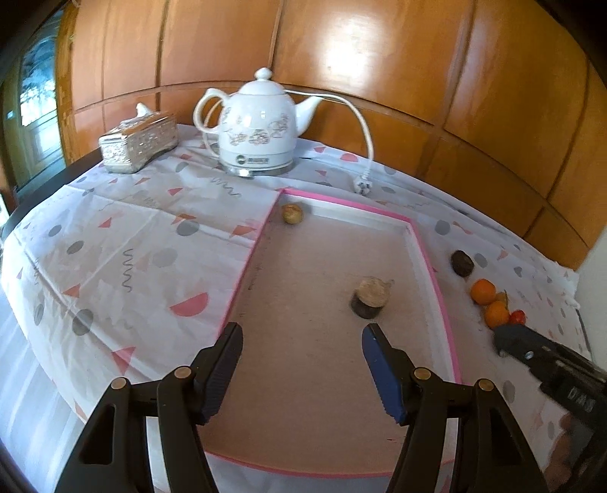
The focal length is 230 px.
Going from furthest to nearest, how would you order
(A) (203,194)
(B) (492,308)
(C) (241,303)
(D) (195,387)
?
(A) (203,194), (B) (492,308), (C) (241,303), (D) (195,387)

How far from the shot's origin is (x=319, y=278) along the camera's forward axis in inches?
9.15

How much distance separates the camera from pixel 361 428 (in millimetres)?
134

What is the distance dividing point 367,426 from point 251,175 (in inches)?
15.47

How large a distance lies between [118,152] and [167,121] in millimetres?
135

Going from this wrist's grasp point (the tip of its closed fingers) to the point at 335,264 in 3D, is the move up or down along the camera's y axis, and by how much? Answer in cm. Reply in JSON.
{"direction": "up", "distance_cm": 3.5}

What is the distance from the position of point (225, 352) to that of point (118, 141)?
0.49m

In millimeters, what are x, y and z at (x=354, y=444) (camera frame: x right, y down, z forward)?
(38, 127, 125)

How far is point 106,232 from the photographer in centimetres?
23.6

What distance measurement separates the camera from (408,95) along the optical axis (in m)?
0.35

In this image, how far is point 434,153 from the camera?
0.41 m

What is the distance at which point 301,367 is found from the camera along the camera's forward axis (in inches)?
6.51

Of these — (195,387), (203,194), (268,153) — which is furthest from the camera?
(268,153)

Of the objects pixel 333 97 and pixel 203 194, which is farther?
pixel 333 97

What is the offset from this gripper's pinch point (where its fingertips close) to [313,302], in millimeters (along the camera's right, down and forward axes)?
(12, 0, 80)

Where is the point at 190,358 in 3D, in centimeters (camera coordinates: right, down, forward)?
(-8.5, 7.3, 15.5)

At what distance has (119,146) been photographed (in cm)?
31.9

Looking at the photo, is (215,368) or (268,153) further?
(268,153)

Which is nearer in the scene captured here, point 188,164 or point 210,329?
point 210,329

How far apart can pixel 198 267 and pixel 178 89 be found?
0.59 m

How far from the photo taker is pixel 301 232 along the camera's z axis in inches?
11.06

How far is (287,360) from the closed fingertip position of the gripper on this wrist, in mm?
55

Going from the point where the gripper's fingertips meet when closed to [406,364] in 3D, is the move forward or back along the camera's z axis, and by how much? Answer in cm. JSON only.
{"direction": "back", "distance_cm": 5.3}

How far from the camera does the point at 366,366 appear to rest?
17.1cm

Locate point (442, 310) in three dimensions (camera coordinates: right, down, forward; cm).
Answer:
(13.4, 4.4, 19.0)

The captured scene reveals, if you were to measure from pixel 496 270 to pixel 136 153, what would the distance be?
743 millimetres

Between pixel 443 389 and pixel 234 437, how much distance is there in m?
0.13
